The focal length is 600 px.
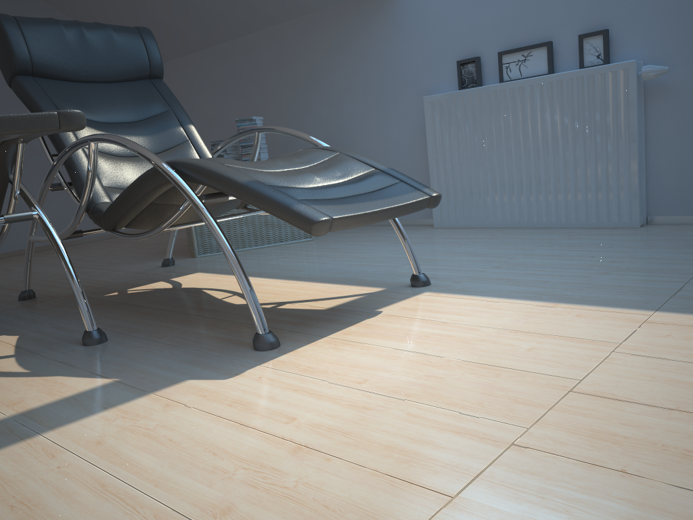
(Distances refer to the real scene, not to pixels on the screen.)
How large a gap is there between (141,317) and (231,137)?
991 millimetres

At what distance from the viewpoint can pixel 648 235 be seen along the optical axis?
108 inches

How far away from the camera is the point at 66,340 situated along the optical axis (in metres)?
1.99

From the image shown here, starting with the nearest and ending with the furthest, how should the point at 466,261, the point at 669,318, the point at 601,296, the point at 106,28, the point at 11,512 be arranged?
1. the point at 11,512
2. the point at 669,318
3. the point at 601,296
4. the point at 466,261
5. the point at 106,28

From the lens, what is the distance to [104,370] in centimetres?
163

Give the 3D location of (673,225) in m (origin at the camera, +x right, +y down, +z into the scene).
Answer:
(1.59, -0.17, 2.91)

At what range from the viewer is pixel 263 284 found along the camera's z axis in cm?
258

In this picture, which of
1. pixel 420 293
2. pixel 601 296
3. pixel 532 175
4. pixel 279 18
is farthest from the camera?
pixel 279 18

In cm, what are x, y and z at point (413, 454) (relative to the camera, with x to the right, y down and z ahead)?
(11, 33, 101)

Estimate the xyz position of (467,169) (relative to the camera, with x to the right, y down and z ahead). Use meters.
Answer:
(0.71, -0.53, 3.51)

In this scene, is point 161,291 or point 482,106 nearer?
point 161,291

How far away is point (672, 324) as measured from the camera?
1.51 metres

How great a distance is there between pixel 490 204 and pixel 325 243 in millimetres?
990

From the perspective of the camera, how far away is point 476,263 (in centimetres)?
252

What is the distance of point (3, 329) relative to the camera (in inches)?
88.9

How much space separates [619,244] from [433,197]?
110cm

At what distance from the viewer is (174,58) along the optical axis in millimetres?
5343

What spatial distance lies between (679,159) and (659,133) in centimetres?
16

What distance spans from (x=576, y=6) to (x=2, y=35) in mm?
2679

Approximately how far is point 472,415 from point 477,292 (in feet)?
3.11

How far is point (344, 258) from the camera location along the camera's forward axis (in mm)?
3006

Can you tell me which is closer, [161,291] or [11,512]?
[11,512]
